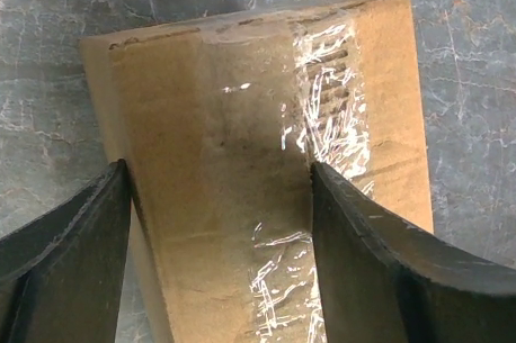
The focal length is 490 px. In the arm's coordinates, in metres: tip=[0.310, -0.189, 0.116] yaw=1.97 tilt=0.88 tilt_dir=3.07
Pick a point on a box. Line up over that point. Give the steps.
Box: pixel (241, 96)
Going straight down, the gripper lands at: (221, 175)
Error right in the image: about -0.001 m
Error up in the image: about 0.025 m
Image right, in the arm's axes = (cos(yaw), sin(yaw)) = (cos(1.97), sin(1.97)) = (-0.389, 0.921)
Image up, in the arm's axes = (-sin(yaw), cos(yaw)) = (-0.921, -0.389)
Move = error right * image right + error up * image up = -0.001 * (-0.389, 0.921) + 0.025 * (-0.921, -0.389) = (-0.023, -0.011) m
New position = tip + move = (0.310, -0.189) + (-0.023, -0.011) = (0.287, -0.200) m
Length of the move = sqrt((-0.023)^2 + (-0.011)^2) = 0.025 m
Lined up to begin with (within 0.02 m)? 0.025 >= 0.02, so no
